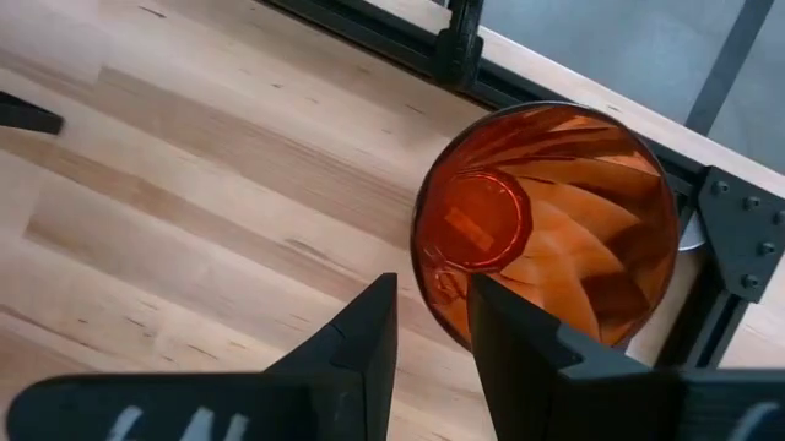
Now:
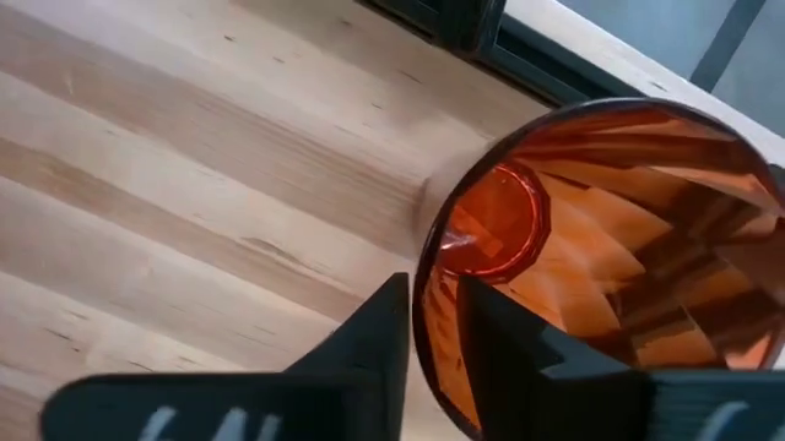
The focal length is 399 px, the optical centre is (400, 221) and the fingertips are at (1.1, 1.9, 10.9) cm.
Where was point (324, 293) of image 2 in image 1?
[347, 285]
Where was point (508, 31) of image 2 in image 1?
[488, 71]
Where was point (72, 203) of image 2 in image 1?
[153, 215]
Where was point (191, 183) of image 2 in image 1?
[245, 196]
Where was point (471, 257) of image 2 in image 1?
[468, 251]
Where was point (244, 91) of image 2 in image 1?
[287, 124]
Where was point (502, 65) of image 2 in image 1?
[483, 96]
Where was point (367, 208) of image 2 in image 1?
[380, 213]
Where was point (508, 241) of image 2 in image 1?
[497, 237]
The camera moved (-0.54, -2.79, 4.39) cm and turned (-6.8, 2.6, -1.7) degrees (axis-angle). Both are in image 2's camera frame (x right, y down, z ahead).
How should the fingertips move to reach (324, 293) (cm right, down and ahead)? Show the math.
Same point in image 1: (347, 285)
Lens distortion: small
Corrected for the turn = (347, 285) rotated by (6.8, -2.6, 1.7) degrees = (328, 236)
Shift in y = 236 − 293 = -57 px
Pixels from centre = 236 − 221 = 15 px
Depth = (focal length × move down − pixels from centre × move ahead) / shift = (399 × (-2.79) − 15 × 4.39) / (-57) = (-1113.21 − 65.85) / (-57) = -1179.06 / (-57) = 20.7 cm
Right of the camera = (x − centre x) × depth / focal length = (324 − 400) × 20.7 / 399 = -3.9 cm
Down from the camera = (y − centre y) × depth / focal length = (293 − 221) × 20.7 / 399 = 3.7 cm
From the fingertips = (right, down, depth) − fingertips = (-3.9, 3.7, 20.7) − (1.1, 1.9, 10.9) = (-5.0, 1.8, 9.8) cm
Would the fingertips close on that exact spot? no
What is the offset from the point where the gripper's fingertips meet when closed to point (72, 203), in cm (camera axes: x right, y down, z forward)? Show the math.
Same point in image 1: (153, 215)
Lens distortion: small
Corrected for the turn = (153, 215) rotated by (6.8, -2.6, 1.7) degrees = (126, 158)
Shift in x = 126 − 72 = 54 px
Pixels from centre = 126 − 400 = -274 px
Depth = (focal length × move right − pixels from centre × move ahead) / shift = (399 × (-0.54) − (-274) × 4.39) / 54 = (-215.46 − (-1202.86)) / 54 = 987.4 / 54 = 18.3 cm
Right of the camera ≈ -15.3 cm
Down from the camera ≈ -0.8 cm
From the fingertips = (right, down, depth) − fingertips = (-15.3, -0.8, 18.3) − (1.1, 1.9, 10.9) = (-16.4, -2.7, 7.4) cm
Would the fingertips close on that exact spot? no
